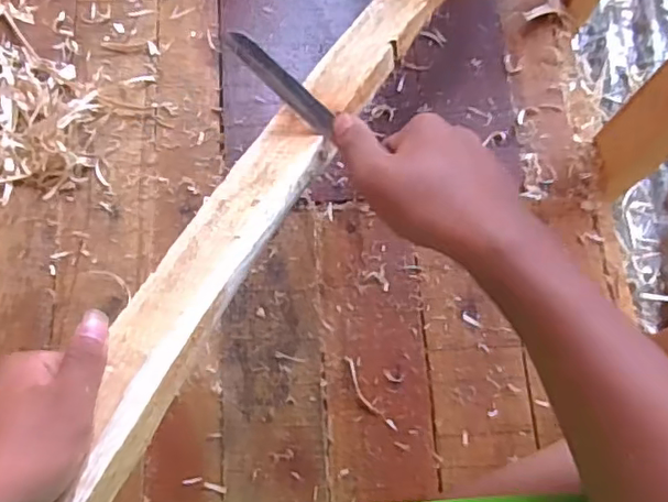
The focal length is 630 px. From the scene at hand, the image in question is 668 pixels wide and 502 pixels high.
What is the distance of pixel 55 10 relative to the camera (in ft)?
2.10

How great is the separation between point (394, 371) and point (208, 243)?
0.797 ft

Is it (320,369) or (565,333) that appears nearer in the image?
(565,333)

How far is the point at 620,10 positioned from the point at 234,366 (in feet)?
3.46

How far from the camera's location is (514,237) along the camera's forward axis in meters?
0.33

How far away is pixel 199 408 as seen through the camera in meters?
0.52

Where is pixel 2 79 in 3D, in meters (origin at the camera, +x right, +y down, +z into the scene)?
(-0.325, -0.167, 0.594)

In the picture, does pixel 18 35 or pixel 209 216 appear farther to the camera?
pixel 18 35

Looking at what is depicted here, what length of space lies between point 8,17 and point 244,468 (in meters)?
0.51

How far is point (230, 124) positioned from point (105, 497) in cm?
38.7

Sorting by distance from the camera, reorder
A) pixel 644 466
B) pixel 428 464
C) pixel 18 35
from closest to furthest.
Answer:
pixel 644 466
pixel 428 464
pixel 18 35

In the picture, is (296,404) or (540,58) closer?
(296,404)

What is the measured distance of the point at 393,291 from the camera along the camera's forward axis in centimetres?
56.9

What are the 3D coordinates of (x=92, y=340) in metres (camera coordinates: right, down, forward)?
(-0.129, 0.048, 0.324)

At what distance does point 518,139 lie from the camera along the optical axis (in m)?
0.63

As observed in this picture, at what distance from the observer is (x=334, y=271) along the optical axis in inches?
22.39

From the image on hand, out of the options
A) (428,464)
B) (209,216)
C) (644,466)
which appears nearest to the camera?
(644,466)

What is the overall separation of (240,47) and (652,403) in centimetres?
31.0

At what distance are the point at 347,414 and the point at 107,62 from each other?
1.363ft

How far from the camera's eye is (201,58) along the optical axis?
633mm

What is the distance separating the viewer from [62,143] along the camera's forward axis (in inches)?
22.49

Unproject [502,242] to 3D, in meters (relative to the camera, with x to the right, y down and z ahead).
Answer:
(0.083, -0.004, 0.328)

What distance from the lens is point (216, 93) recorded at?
2.035ft
